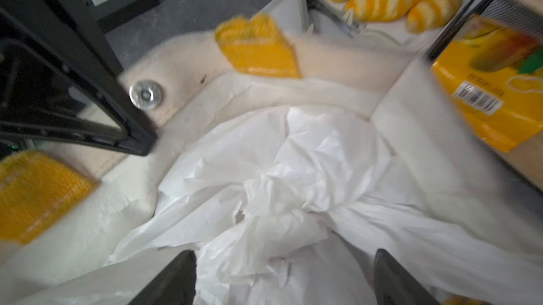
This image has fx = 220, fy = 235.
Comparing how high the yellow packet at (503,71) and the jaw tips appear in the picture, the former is higher.
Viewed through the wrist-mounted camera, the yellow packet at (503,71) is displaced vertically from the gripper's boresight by 1.3 in up.
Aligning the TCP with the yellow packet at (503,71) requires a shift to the right.
